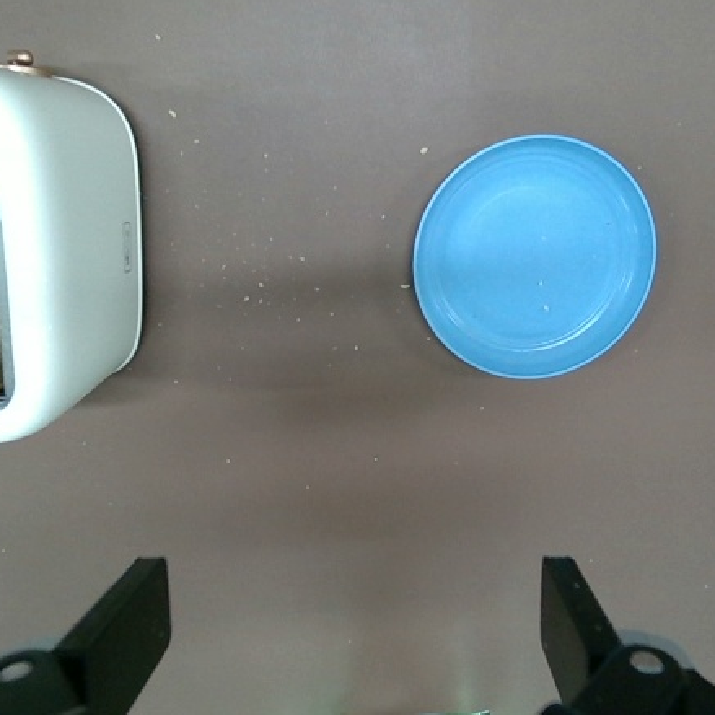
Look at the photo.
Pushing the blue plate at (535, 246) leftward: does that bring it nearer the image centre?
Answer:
yes
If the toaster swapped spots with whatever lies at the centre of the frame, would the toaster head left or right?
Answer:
right
